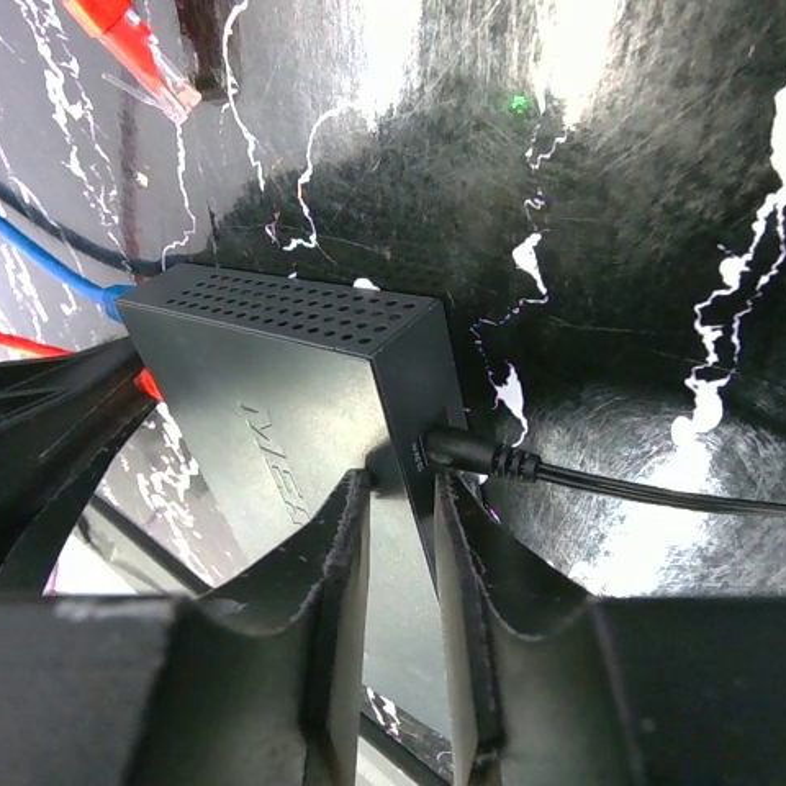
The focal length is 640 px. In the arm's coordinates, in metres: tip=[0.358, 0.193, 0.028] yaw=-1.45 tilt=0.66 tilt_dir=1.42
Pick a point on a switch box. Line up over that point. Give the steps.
Switch box: at (289, 408)
Going straight down, the gripper lands at: (401, 483)
Error right in the image ≈ -0.031 m
Error up in the image ≈ 0.011 m
Image right, in the arm's axes = (cos(yaw), sin(yaw)) = (cos(-1.45), sin(-1.45)) = (0.121, -0.993)
Image up, in the arm's axes = (-sin(yaw), cos(yaw)) = (0.993, 0.121)
Move = error right × image right + error up × image up = -0.031 × (0.121, -0.993) + 0.011 × (0.993, 0.121) = (0.007, 0.032) m
Target = tip + move = (0.358, 0.193) + (0.007, 0.032) = (0.365, 0.225) m
Length of the move = √(0.007² + 0.032²) = 0.033 m
Already lined up (within 0.02 m)? 0.033 ≥ 0.02, so no
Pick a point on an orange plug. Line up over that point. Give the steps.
Orange plug: at (141, 56)
Going straight down, the gripper lands at: (401, 483)
Error right in the image ≈ -0.073 m
Error up in the image ≈ 0.080 m
Image right, in the arm's axes = (cos(yaw), sin(yaw)) = (cos(-1.45), sin(-1.45)) = (0.121, -0.993)
Image up, in the arm's axes = (-sin(yaw), cos(yaw)) = (0.993, 0.121)
Move = error right × image right + error up × image up = -0.073 × (0.121, -0.993) + 0.080 × (0.993, 0.121) = (0.071, 0.082) m
Target = tip + move = (0.358, 0.193) + (0.071, 0.082) = (0.429, 0.275) m
Length of the move = √(0.071² + 0.082²) = 0.108 m
Already lined up (within 0.02 m)? 0.108 ≥ 0.02, so no
